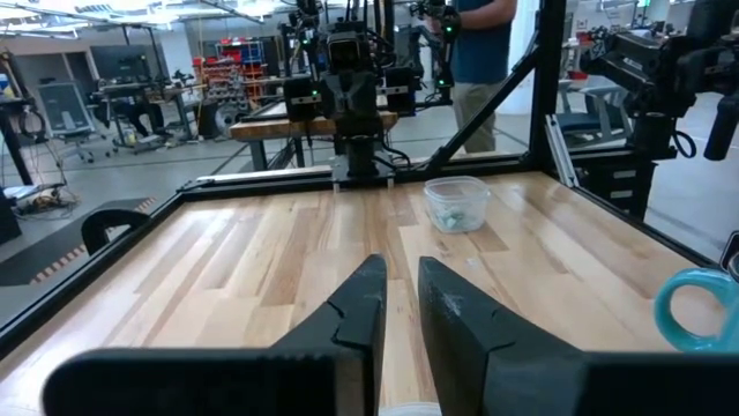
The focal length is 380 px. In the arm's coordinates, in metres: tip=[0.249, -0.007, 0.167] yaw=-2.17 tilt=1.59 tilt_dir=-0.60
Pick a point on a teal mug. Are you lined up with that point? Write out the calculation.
Teal mug: at (714, 281)
Spot straight below the gripper: below the image
Error right in the image ≈ 0.215 m
Error up in the image ≈ 0.127 m
Image right, in the arm's axes = (cos(yaw), sin(yaw)) = (cos(-2.17), sin(-2.17)) = (-0.564, -0.826)
Image up, in the arm's axes = (-sin(yaw), cos(yaw)) = (0.826, -0.564)
Move = error right * image right + error up * image up = 0.215 * (-0.564, -0.826) + 0.127 * (0.826, -0.564) = (-0.016, -0.249) m
Goal = tip + move = (0.249, -0.007) + (-0.016, -0.249) = (0.233, -0.256) m
Distance to move = sqrt((-0.016)^2 + (-0.249)^2) = 0.250 m
Lined up (within 0.02 m)? 0.250 >= 0.02, so no
